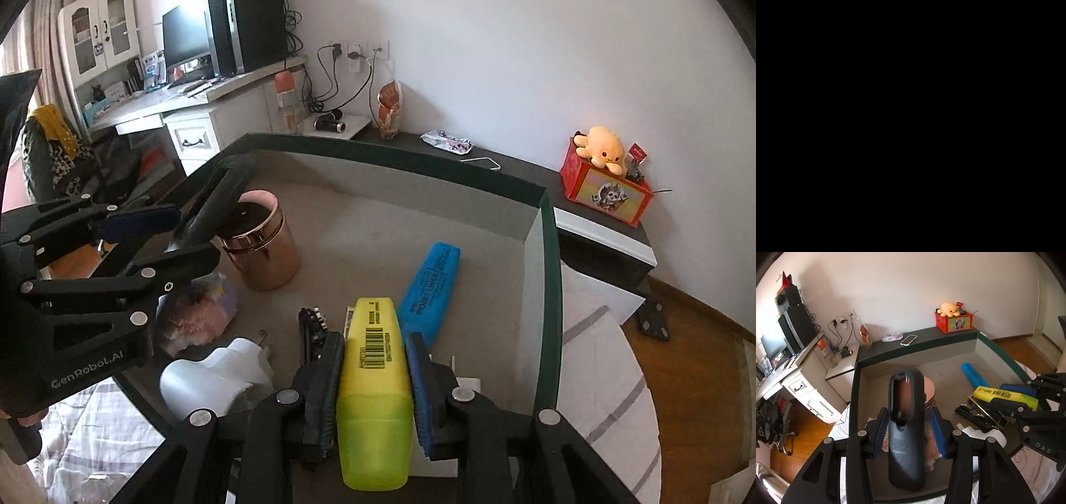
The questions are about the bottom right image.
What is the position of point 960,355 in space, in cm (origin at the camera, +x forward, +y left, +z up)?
(25.5, -12.1, 5.6)

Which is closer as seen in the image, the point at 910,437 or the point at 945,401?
the point at 910,437

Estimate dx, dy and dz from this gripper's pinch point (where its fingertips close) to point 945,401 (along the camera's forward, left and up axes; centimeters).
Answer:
(5.5, -6.0, -0.1)

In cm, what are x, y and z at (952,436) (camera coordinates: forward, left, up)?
(7.0, -3.0, -3.9)

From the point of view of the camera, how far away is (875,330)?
102.3 cm

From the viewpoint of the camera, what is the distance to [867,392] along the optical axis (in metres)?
0.21

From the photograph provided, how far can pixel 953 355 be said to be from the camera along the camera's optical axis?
0.827ft

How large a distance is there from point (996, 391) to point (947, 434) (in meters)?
0.10

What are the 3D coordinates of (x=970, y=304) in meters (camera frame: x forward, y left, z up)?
(0.988, -0.684, 0.827)

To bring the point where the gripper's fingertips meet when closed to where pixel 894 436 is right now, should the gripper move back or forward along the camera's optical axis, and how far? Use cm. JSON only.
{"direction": "back", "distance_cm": 2.1}

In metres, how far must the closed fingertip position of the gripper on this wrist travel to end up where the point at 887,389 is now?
0.10

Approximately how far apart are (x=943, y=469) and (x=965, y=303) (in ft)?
4.56

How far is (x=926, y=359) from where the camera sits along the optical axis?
24.6 centimetres

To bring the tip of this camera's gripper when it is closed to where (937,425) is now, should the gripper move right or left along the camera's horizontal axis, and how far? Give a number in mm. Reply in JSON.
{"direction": "right", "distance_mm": 24}

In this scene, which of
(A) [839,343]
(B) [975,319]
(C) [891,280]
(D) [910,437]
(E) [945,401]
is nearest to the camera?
(D) [910,437]

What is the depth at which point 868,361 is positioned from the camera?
0.22 meters

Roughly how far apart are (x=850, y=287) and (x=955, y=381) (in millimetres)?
1066

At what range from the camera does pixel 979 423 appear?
13.8 centimetres

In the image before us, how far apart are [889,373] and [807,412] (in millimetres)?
1650

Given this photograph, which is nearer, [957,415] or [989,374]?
[957,415]

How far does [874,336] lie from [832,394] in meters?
0.66

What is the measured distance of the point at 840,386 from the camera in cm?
90.2

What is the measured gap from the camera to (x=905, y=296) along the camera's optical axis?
2.835 feet

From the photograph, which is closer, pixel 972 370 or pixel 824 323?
pixel 972 370

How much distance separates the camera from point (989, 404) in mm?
125

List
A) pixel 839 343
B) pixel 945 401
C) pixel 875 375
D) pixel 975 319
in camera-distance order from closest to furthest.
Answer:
1. pixel 945 401
2. pixel 875 375
3. pixel 839 343
4. pixel 975 319

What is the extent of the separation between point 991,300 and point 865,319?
58.82 inches
